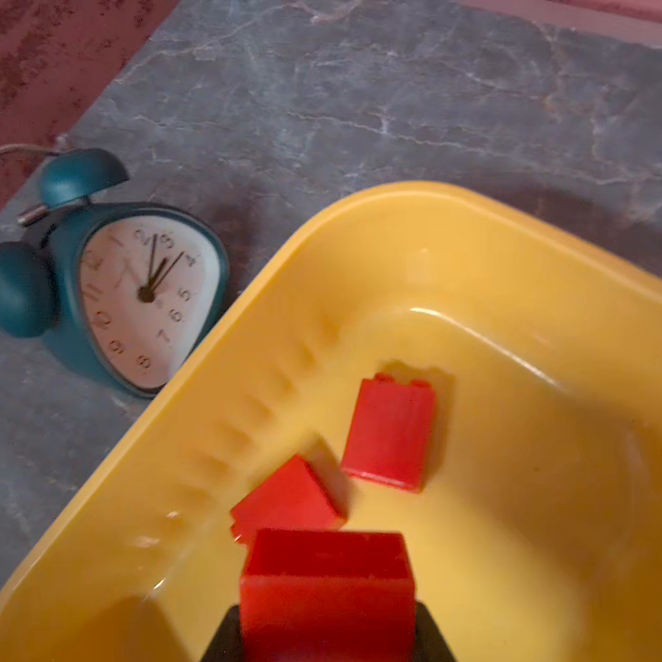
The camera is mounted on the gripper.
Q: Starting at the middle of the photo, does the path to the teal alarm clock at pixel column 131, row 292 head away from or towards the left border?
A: Towards.
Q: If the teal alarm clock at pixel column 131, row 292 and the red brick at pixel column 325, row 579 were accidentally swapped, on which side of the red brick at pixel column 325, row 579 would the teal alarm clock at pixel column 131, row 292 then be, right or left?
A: Right.
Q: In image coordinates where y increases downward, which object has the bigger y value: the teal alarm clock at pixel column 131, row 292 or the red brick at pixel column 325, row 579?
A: The red brick.
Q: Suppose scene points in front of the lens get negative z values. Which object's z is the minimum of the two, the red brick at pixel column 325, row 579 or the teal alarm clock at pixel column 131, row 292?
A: The teal alarm clock.
